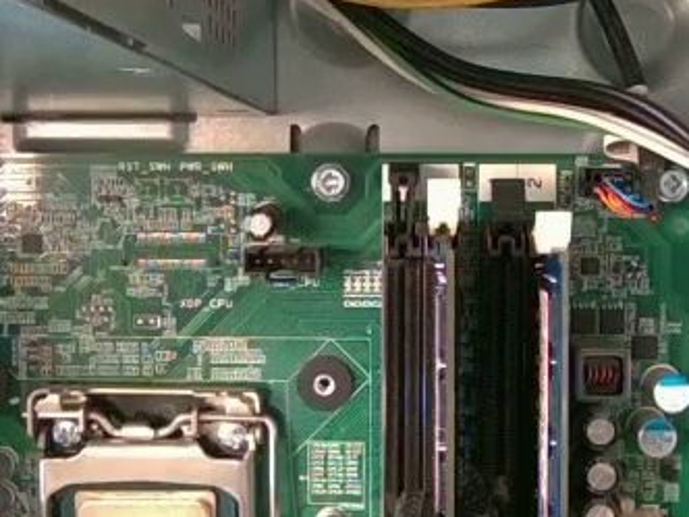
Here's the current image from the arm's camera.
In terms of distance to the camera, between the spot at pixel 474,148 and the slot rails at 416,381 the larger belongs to the spot at pixel 474,148.
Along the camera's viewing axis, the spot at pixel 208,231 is seven inches out.
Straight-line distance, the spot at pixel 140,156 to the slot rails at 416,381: three inches.
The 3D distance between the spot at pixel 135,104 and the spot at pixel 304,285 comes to two inches.
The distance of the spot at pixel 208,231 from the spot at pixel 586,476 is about four inches.
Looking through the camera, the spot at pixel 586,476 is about seven inches away.
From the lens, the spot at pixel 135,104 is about six inches away.
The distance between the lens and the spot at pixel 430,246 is six inches.
